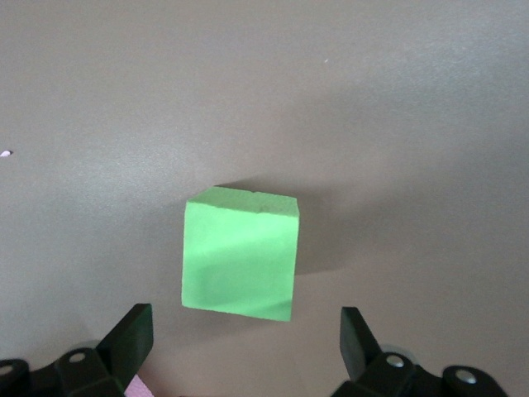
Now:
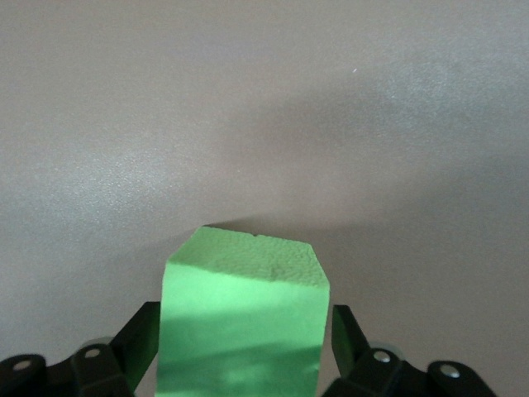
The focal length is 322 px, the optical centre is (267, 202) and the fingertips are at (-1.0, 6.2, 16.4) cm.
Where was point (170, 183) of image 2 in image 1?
[188, 153]
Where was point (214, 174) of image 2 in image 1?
[221, 145]
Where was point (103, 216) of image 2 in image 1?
[139, 181]
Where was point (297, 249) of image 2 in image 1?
[284, 199]
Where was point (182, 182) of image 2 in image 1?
[197, 152]
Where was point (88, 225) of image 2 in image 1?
[127, 189]
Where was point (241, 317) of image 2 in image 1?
[238, 240]
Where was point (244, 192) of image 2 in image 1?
[245, 159]
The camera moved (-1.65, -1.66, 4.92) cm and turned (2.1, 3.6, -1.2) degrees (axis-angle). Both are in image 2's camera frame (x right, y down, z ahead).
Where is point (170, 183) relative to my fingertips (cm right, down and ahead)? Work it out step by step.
Same point in image 1: (188, 153)
Lens distortion: small
Corrected for the turn = (188, 153) rotated by (-2.1, -3.6, 1.2) degrees = (168, 162)
Parallax in y = 162 - 183 = -21 px
Pixels from centre = 162 - 202 = -40 px
Depth = (focal length * move down - pixels from centre * move ahead) / parallax = (322 * (-1.66) - (-40) * 4.92) / (-21) = (-534.52 - (-196.8)) / (-21) = -337.72 / (-21) = 16.1 cm
Right of the camera = (x - centre x) * depth / focal length = (170 - 267) * 16.1 / 322 = -4.9 cm
Down from the camera = (y - centre y) * depth / focal length = (183 - 202) * 16.1 / 322 = -1.0 cm
From the fingertips = (right, down, depth) - fingertips = (-4.9, -1.0, 16.1) - (-1.0, 6.2, 16.4) = (-3.9, -7.2, -0.3) cm
Would the fingertips close on that exact spot? no
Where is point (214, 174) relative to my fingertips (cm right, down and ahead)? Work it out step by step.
Same point in image 1: (221, 145)
Lens distortion: small
Corrected for the turn = (221, 145) rotated by (-2.1, -3.6, 1.2) degrees = (202, 155)
Parallax in y = 155 - 174 = -19 px
Pixels from centre = 155 - 202 = -47 px
Depth = (focal length * move down - pixels from centre * move ahead) / parallax = (322 * (-1.66) - (-47) * 4.92) / (-19) = (-534.52 - (-231.24)) / (-19) = -303.28 / (-19) = 16.0 cm
Right of the camera = (x - centre x) * depth / focal length = (214 - 267) * 16.0 / 322 = -2.6 cm
Down from the camera = (y - centre y) * depth / focal length = (174 - 202) * 16.0 / 322 = -1.4 cm
From the fingertips = (right, down, depth) - fingertips = (-2.6, -1.4, 16.0) - (-1.0, 6.2, 16.4) = (-1.6, -7.6, -0.4) cm
Would the fingertips close on that exact spot? no
